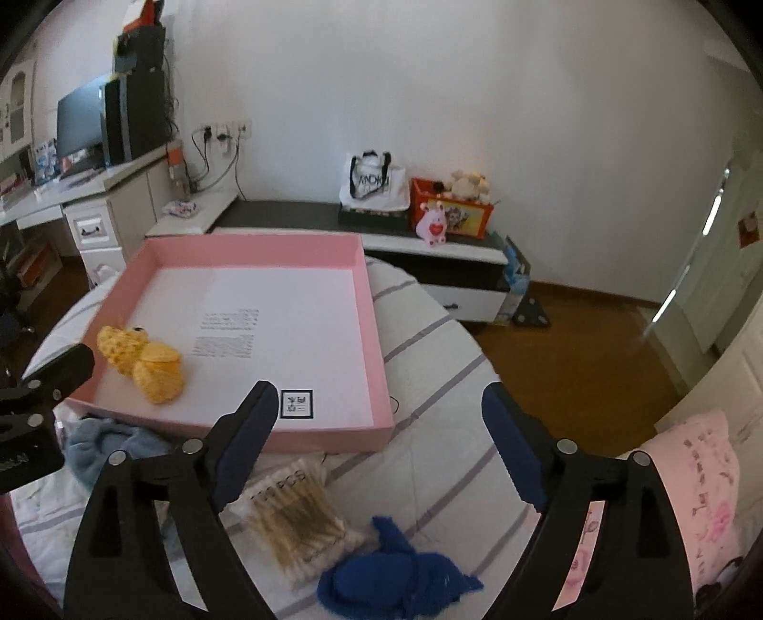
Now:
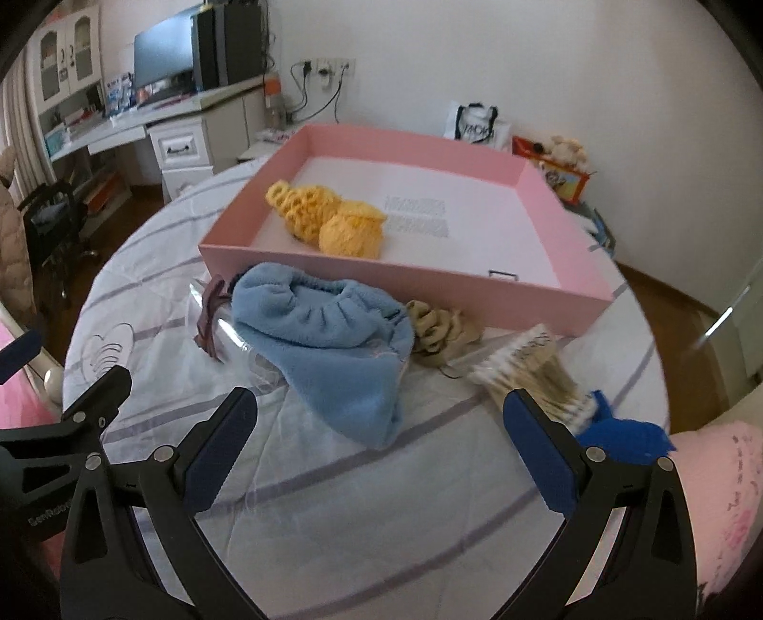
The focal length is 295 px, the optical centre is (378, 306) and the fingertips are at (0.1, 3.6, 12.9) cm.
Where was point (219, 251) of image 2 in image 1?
[66, 400]
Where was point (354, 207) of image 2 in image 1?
[152, 352]
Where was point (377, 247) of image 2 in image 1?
[176, 384]
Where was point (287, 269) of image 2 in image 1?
[97, 424]
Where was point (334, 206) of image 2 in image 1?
[137, 353]
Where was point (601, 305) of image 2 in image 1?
[386, 430]
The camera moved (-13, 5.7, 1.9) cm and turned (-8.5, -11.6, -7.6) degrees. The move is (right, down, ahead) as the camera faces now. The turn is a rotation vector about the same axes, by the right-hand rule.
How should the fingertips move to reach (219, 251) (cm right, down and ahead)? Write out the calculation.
Same point in image 1: (66, 400)
Lens distortion: too large to triangulate
Depth ~ 16.2 cm
Right of the camera ~ -9.9 cm
Down from the camera ~ -3.4 cm
From the fingertips = (right, down, depth) - fingertips = (-9.9, -3.4, 16.2) - (0.1, 3.6, 12.9) = (-10.0, -7.0, 3.3) cm
Between the fingers? no
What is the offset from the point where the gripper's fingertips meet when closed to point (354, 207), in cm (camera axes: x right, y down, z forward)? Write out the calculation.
Same point in image 1: (152, 352)
Lens distortion: too large to triangulate
Depth ~ 20.6 cm
Right of the camera ~ -1.8 cm
Down from the camera ~ -7.3 cm
From the fingertips = (right, down, depth) - fingertips = (-1.8, -7.3, 20.6) - (0.1, 3.6, 12.9) = (-1.9, -10.9, 7.7) cm
Between the fingers? no
